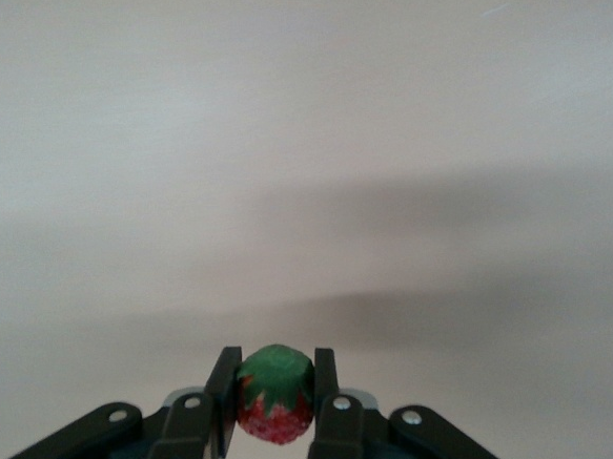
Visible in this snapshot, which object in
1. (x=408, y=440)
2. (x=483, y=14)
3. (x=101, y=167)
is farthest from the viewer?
(x=101, y=167)

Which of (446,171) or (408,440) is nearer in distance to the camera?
(408,440)

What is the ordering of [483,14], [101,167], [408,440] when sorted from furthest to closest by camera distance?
[101,167] > [483,14] > [408,440]

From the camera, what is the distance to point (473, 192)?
0.235 m

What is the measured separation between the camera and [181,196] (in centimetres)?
24.2

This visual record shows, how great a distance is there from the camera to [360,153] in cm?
23.3

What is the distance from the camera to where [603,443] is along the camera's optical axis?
0.847ft

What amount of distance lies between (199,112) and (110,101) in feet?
0.172

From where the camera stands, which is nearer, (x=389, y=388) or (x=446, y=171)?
(x=446, y=171)

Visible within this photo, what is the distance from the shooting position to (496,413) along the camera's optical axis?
0.845 ft

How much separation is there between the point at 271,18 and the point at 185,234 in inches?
5.26

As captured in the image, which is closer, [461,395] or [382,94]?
[382,94]

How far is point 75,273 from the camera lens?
0.832ft

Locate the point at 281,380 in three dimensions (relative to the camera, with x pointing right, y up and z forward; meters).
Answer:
(-0.008, -0.051, 0.137)

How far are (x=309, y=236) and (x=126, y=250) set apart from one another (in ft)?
0.369

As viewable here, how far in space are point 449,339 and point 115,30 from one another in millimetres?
268

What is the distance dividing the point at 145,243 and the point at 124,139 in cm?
6.3

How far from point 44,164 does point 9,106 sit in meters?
0.038

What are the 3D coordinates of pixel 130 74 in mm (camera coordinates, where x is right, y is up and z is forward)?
(-101, 89, 230)

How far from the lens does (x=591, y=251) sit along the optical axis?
0.782 feet

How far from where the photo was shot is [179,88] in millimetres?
231

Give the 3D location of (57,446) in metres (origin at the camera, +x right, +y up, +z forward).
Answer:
(-0.061, -0.053, 0.099)

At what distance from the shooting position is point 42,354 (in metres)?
0.264
